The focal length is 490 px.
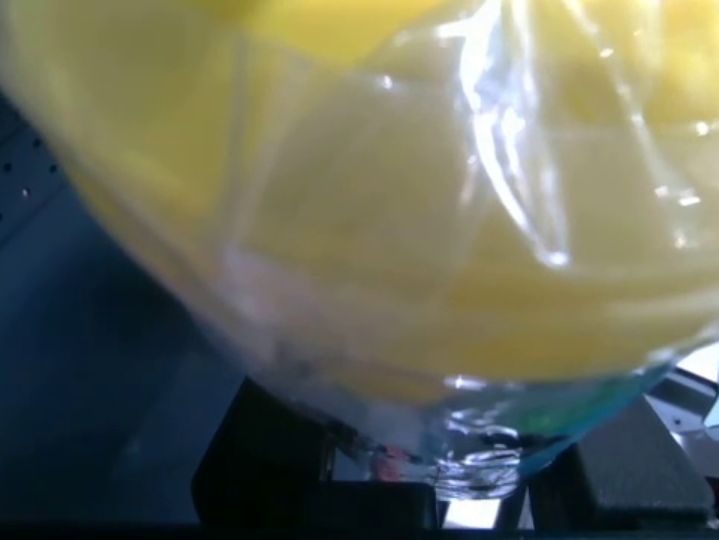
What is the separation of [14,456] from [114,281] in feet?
0.37

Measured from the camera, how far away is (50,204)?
338 millimetres

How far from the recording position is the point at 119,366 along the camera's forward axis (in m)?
0.30

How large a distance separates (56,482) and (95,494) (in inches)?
0.89

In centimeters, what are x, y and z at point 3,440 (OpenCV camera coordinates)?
(-19.0, 9.1, 26.7)

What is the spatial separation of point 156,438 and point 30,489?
2.47 inches

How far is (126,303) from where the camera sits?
321mm

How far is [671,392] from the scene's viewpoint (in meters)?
0.47

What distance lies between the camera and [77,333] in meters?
0.30

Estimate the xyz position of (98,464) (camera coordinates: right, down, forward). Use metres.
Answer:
(-0.141, 0.105, 0.267)

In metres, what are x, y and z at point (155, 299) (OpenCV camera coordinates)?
(-0.133, 0.019, 0.325)

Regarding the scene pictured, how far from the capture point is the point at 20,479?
260 mm

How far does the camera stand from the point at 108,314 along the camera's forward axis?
314 mm

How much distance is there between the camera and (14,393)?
0.914 feet

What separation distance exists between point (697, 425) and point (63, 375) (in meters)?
0.55

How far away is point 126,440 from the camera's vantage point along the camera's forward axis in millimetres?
277

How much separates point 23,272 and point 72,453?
0.392ft
